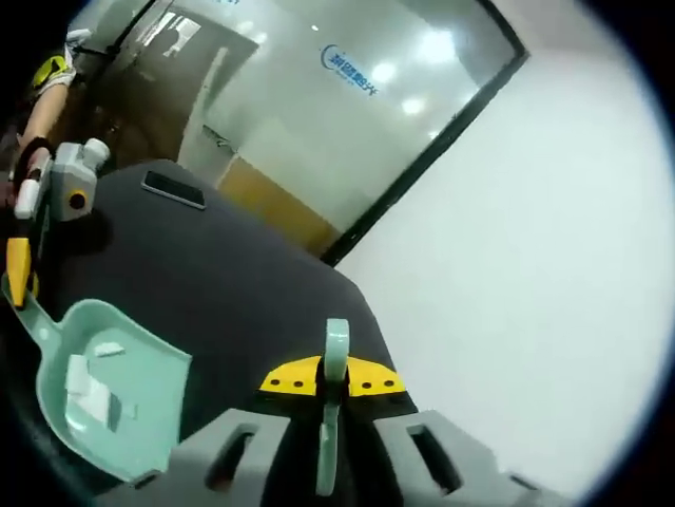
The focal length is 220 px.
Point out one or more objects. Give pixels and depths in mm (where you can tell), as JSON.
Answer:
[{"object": "dustpan", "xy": [105, 391]}, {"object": "dark matte bench", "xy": [243, 275], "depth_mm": 339}]

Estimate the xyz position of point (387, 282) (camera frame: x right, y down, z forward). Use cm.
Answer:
(14.9, 8.4, 62.8)

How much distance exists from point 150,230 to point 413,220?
2.235 feet

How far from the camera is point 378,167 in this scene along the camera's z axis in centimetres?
78.4

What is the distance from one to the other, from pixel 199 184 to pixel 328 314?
42.1 cm

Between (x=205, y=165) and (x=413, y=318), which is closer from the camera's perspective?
(x=413, y=318)

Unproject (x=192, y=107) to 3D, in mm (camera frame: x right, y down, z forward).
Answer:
(-513, -522, 540)

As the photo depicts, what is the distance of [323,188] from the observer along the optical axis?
0.806 meters

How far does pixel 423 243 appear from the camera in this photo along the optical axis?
0.596m

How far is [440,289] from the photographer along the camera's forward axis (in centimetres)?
47.5

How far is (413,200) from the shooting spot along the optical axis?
0.726 metres

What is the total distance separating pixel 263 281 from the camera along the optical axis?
14.38 inches

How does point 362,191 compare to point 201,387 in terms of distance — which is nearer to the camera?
point 201,387

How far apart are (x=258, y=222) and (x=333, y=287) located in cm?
25.1

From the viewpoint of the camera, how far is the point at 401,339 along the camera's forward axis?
484 mm

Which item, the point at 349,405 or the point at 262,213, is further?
the point at 262,213

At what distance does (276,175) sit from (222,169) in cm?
21.7

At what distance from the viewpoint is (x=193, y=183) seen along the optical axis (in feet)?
1.377
